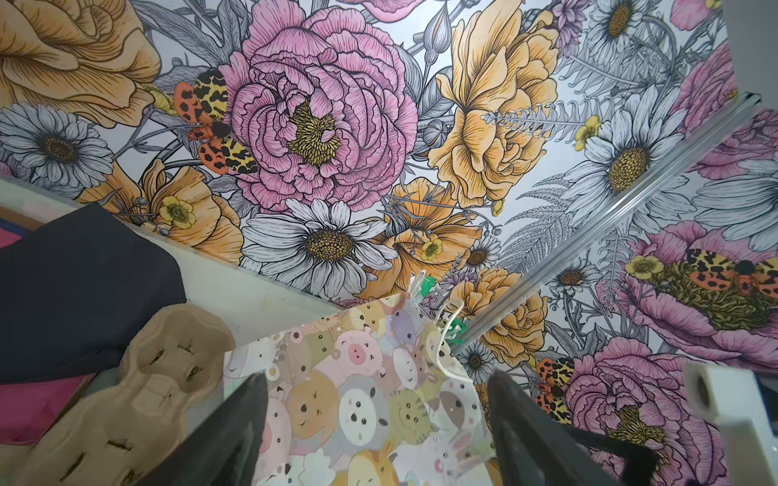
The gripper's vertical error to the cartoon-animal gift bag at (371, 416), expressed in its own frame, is 8 inches down.
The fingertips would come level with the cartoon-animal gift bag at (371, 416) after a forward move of 5 inches.
